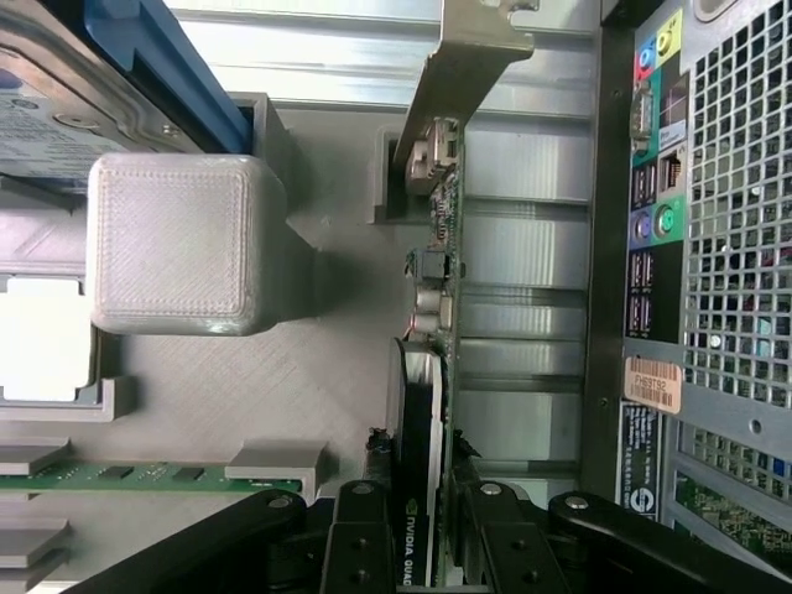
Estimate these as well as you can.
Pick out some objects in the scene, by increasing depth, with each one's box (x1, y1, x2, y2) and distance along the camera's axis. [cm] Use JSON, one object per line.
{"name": "hard drive", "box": [0, 0, 250, 193], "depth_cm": 11.7}
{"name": "green RAM stick", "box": [0, 460, 302, 494], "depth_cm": 19.4}

